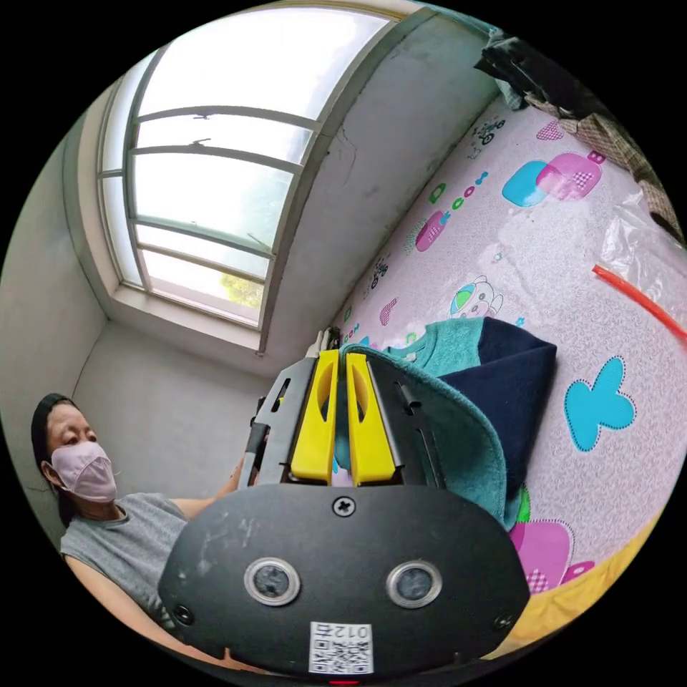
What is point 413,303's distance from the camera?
1.763ft

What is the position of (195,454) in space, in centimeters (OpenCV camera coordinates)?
(-158.6, 109.0, 159.7)

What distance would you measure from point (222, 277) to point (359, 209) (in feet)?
4.279

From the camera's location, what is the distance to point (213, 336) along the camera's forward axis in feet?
5.579

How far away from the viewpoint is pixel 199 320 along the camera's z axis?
1.678m

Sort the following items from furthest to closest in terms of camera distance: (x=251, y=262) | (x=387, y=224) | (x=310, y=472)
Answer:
(x=251, y=262) → (x=387, y=224) → (x=310, y=472)

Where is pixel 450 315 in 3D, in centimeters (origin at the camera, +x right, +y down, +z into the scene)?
(22.2, -7.5, 38.8)

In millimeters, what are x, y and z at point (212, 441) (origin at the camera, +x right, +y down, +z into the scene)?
(-1436, 978, 1744)

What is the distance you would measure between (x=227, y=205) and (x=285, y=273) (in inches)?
24.31

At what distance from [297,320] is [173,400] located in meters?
1.762

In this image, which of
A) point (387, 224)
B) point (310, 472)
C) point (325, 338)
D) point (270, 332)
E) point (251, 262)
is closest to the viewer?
point (310, 472)

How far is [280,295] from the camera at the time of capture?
124.7 cm

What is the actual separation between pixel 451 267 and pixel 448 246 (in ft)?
0.261

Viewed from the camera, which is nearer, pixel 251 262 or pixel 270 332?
pixel 251 262

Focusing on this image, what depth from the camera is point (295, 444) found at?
0.067m

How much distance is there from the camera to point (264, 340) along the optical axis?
65.98 inches

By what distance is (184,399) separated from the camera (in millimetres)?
1773

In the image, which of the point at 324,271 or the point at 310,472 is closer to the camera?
the point at 310,472

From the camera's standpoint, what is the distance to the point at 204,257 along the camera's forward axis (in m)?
1.234

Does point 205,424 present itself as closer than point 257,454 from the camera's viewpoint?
No

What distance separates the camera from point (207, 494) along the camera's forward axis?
4.774 feet

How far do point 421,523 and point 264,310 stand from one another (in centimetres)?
152.5

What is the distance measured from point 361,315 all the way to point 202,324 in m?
1.689
